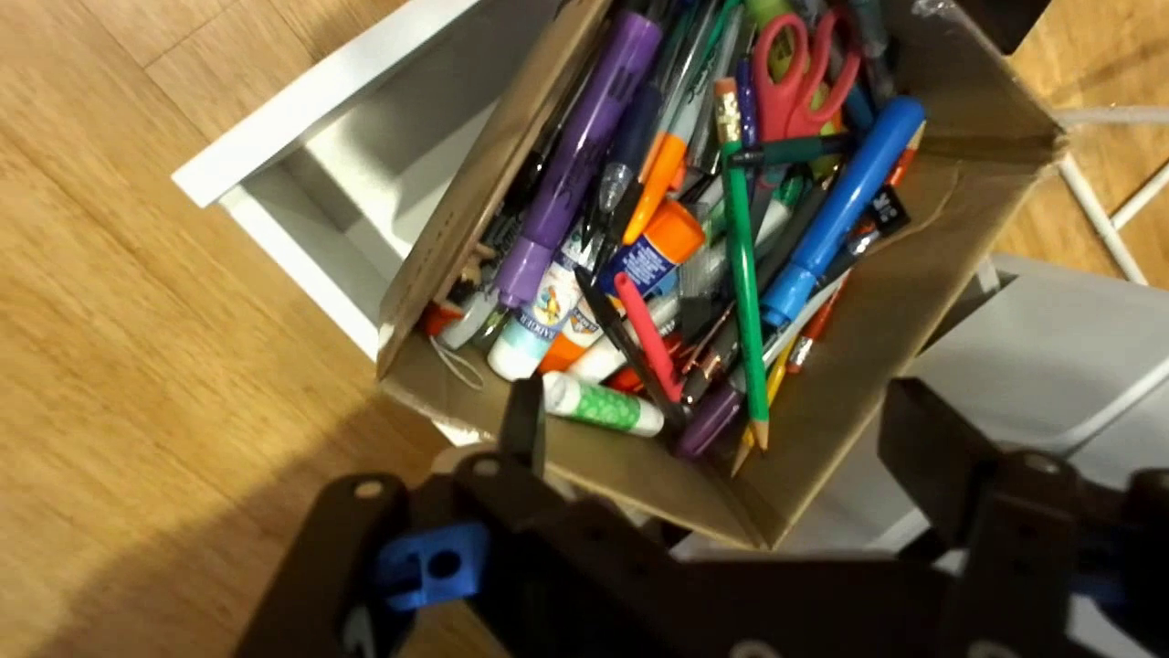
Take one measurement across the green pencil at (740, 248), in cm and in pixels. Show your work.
Physical size ~ 17.6 cm
Edges: (724, 78), (759, 446)
Size in pixels = sqrt((759 - 724)**2 + (446 - 78)**2) = 370 px
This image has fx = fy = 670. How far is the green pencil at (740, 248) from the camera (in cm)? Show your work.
Distance from the camera = focal length * physical size / size in pixels = 670 * 17.6 / 370 = 31.9 cm
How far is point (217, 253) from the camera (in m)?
0.717
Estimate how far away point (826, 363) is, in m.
0.335
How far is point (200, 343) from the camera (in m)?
0.741
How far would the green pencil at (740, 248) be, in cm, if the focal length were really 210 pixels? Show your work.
Distance from the camera = focal length * physical size / size in pixels = 210 * 17.6 / 370 = 10.0 cm
